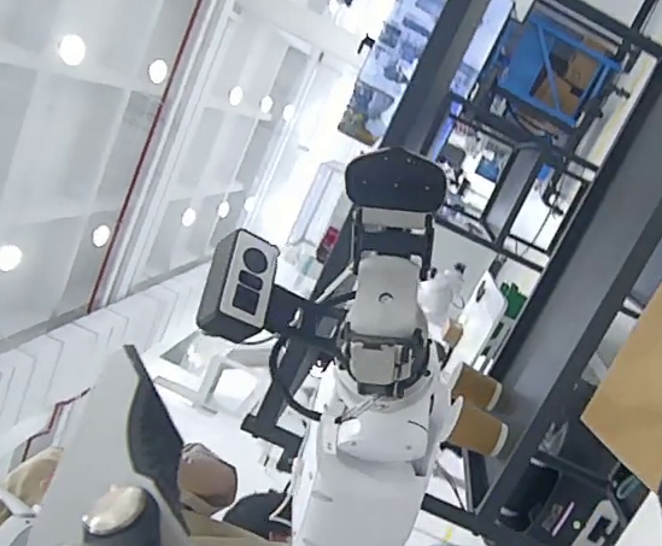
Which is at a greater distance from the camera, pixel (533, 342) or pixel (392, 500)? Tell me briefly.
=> For pixel (533, 342) versus pixel (392, 500), the deeper object is pixel (533, 342).
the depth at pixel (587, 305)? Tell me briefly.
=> The distance between the lens and pixel (587, 305) is 718 millimetres.
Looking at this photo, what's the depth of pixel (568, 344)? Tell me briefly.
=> From the lens, pixel (568, 344) is about 727 millimetres away.
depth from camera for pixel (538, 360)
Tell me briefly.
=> Judging by eye, pixel (538, 360) is 828 millimetres from the camera.
